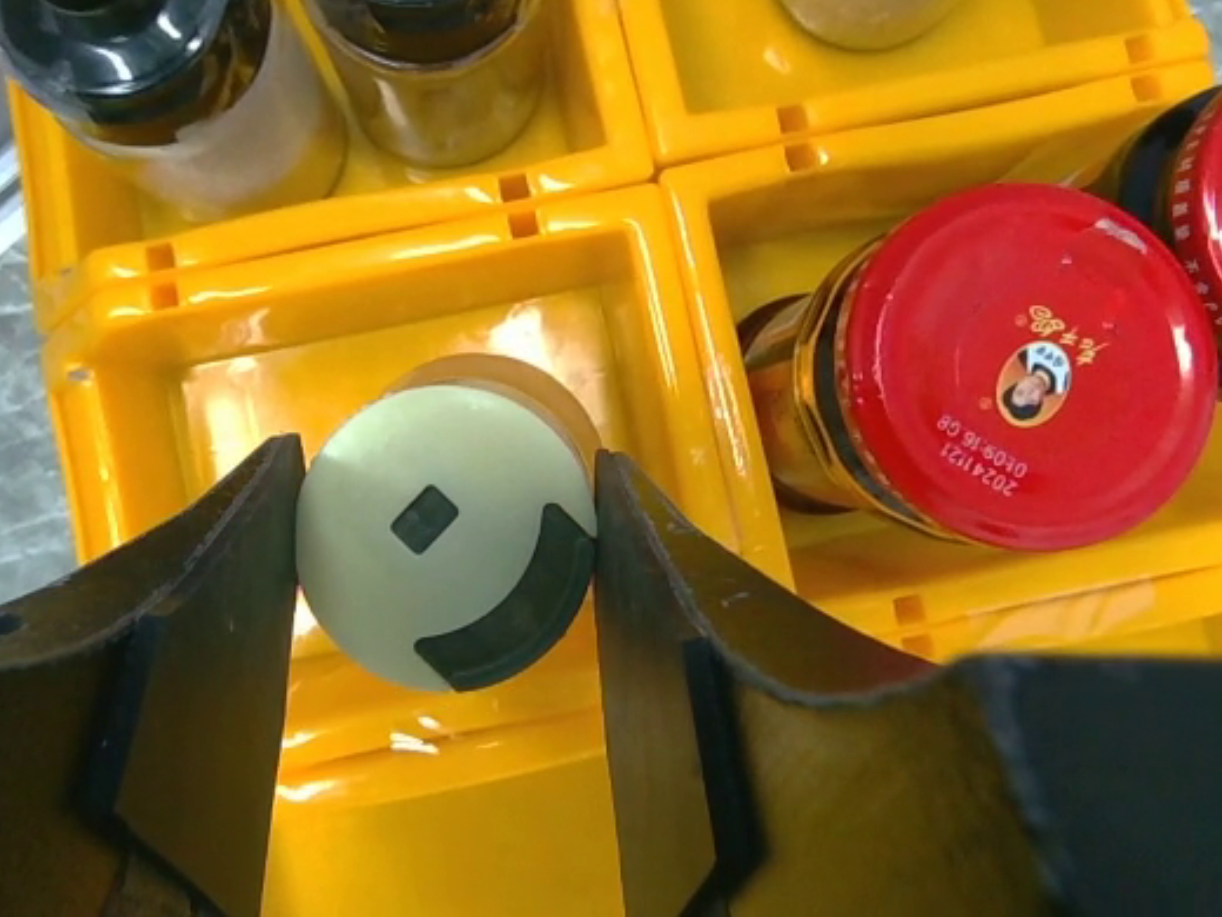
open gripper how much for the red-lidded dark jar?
Somewhere near 62 millimetres.
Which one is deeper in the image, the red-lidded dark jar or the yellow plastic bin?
The yellow plastic bin is deeper.
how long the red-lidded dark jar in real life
I'd say 92 millimetres.
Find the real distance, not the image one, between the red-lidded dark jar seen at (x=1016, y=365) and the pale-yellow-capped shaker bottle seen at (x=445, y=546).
Estimated: 103 millimetres.
